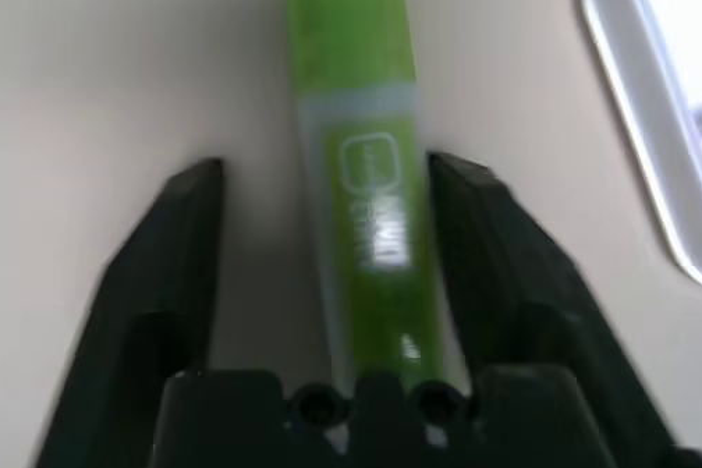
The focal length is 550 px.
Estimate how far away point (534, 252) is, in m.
0.085
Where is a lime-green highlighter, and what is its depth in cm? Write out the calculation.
Pixel: (357, 99)
Edges: (303, 166), (422, 151)
Apparent size = sqrt((422 - 303)^2 + (166 - 151)^2) = 120 px
Physical size: about 2.5 cm
Depth = focal length * physical size / apparent size = 550 * 2.5 / 120 = 11.5 cm
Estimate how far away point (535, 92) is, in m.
0.126
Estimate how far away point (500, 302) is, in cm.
8.2
